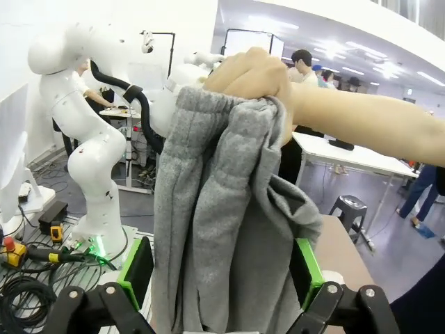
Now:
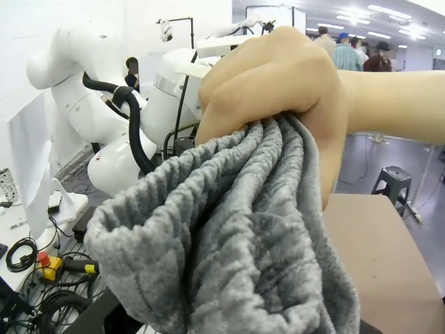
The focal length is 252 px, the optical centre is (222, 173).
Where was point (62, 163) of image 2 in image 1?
[28, 159]
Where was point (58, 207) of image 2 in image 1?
[26, 197]
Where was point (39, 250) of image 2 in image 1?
[5, 235]
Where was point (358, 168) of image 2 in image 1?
[316, 196]
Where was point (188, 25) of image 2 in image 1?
[169, 40]
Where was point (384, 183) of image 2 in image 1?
[340, 211]
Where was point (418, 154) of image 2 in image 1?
[377, 187]
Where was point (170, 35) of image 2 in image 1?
[150, 47]
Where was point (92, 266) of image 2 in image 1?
[55, 255]
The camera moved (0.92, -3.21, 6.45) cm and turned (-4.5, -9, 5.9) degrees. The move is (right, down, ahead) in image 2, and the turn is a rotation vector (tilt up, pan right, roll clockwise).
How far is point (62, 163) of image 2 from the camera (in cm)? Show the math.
Same point in image 1: (28, 159)
Lens distortion: too large to triangulate
Depth ~ 277.6 cm
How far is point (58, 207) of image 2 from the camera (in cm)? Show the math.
Same point in image 1: (26, 197)
Lens distortion: too large to triangulate
Depth ~ 82.2 cm
